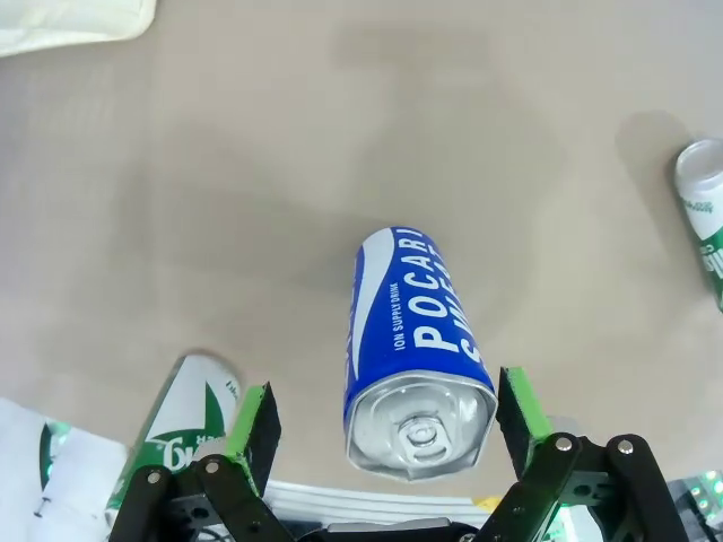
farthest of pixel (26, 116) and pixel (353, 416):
pixel (26, 116)
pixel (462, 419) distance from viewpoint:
122 mm
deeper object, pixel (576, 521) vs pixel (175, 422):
pixel (576, 521)
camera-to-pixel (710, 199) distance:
175 mm
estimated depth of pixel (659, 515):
67 mm
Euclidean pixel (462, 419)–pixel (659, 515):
69 mm
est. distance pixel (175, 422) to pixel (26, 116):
228 mm
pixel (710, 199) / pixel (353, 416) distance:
232 mm
